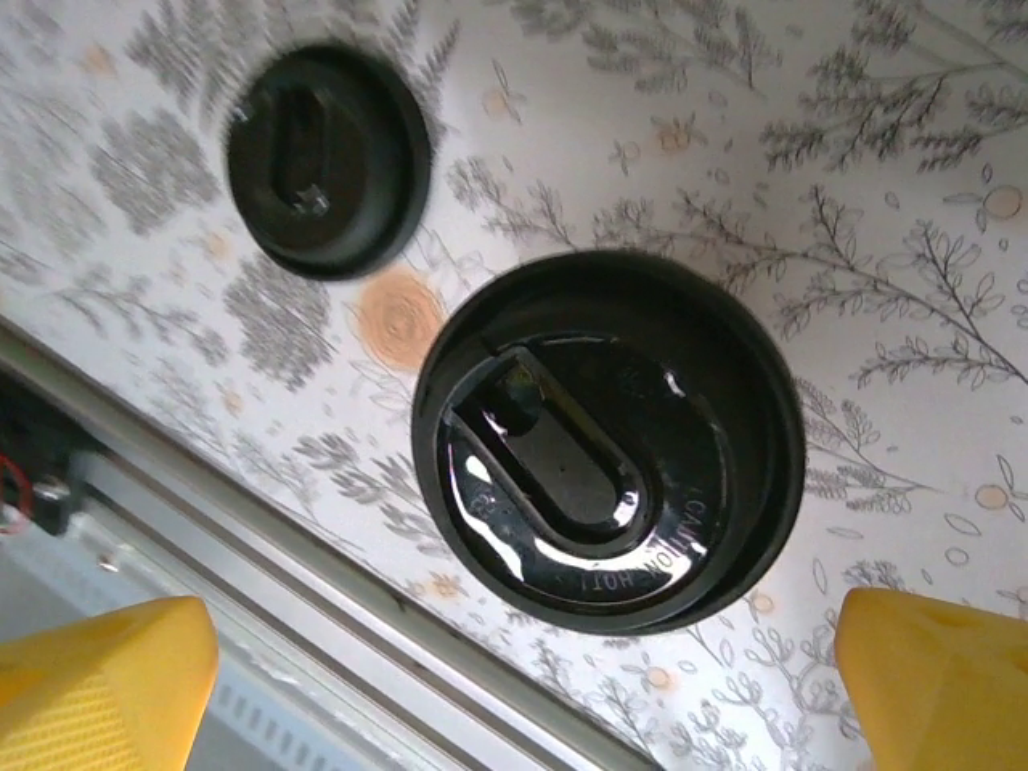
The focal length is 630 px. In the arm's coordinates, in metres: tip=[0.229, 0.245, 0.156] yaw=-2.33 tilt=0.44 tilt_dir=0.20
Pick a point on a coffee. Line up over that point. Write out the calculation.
Coffee: at (607, 458)
Where the gripper would land: (590, 526)
Error right in the picture ~ 0.004 m
Error up in the picture ~ 0.015 m
Picture right, in the arm's axes = (cos(yaw), sin(yaw)) = (cos(-2.33), sin(-2.33)) = (-0.688, -0.725)
Picture up, in the arm's axes = (-sin(yaw), cos(yaw)) = (0.725, -0.688)
Move = error right * picture right + error up * picture up = 0.004 * (-0.688, -0.725) + 0.015 * (0.725, -0.688) = (0.008, -0.013) m
Target = tip + move = (0.229, 0.245) + (0.008, -0.013) = (0.237, 0.232) m
Length of the move = sqrt(0.008**2 + (-0.013)**2) = 0.015 m
Lined up already (within 0.02 m)? 0.015 < 0.02, so yes
